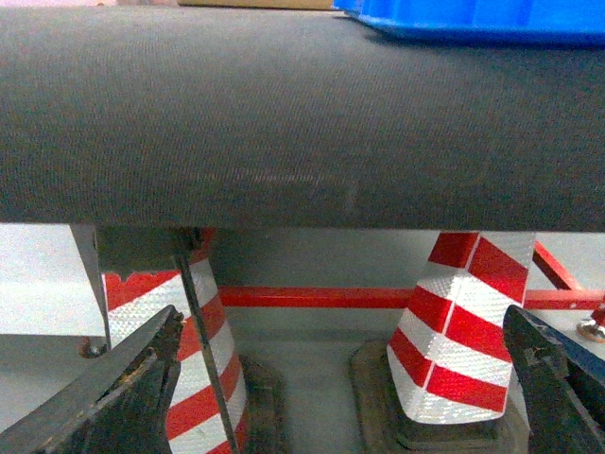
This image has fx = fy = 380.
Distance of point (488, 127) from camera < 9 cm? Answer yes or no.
no
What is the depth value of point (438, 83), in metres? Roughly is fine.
approximately 0.18 m
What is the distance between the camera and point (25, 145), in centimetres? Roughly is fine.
approximately 15 cm
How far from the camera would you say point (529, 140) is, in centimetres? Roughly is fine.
approximately 16 cm
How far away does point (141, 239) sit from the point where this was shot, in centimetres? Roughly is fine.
approximately 47 cm
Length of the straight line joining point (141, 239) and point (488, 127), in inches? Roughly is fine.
approximately 17 in
